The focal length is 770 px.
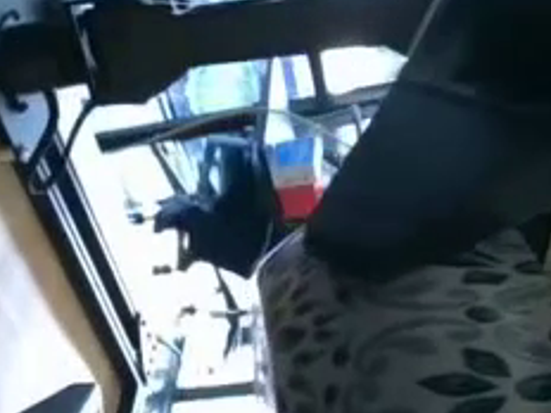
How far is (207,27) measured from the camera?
57.9 centimetres

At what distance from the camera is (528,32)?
4.84 inches

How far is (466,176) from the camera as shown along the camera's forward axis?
9.8 centimetres

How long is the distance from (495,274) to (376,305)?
1.6cm

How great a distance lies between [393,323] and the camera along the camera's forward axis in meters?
0.092

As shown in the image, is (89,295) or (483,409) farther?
(89,295)

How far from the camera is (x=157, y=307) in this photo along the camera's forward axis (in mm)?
949

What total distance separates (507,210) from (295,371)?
0.112 feet

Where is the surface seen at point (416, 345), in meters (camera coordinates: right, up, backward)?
(0.017, -0.017, -0.090)

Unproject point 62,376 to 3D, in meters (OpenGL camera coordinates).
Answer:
(-0.197, -0.158, -0.699)

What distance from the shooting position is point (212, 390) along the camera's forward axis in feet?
12.366

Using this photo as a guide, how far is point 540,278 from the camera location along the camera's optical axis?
97mm

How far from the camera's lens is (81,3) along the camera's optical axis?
0.608m

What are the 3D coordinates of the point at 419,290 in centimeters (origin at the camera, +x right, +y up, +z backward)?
(1.8, -1.0, -9.4)

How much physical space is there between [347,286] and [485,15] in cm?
5.7

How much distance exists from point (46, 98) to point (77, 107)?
109 millimetres

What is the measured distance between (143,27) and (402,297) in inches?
20.79

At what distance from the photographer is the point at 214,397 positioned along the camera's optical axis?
3.750m

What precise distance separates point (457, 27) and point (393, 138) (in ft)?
0.100

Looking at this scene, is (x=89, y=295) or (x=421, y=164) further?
(x=89, y=295)
